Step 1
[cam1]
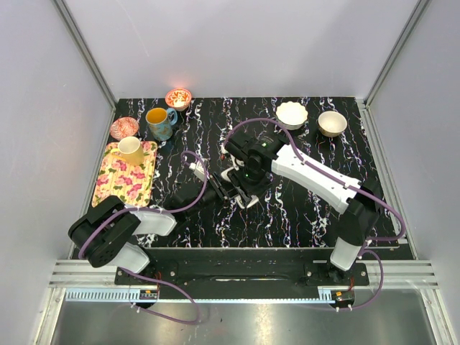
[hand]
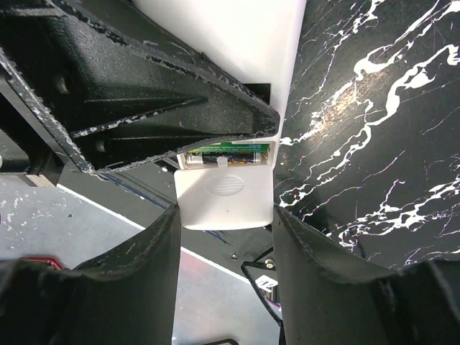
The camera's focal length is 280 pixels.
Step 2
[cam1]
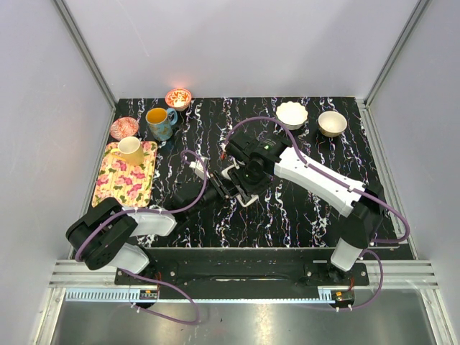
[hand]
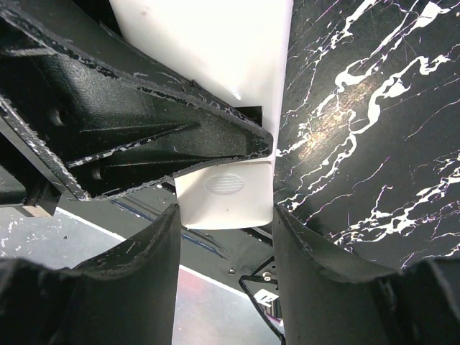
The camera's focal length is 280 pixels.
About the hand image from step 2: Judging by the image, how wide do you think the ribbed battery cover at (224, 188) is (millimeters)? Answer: Around 11 millimetres
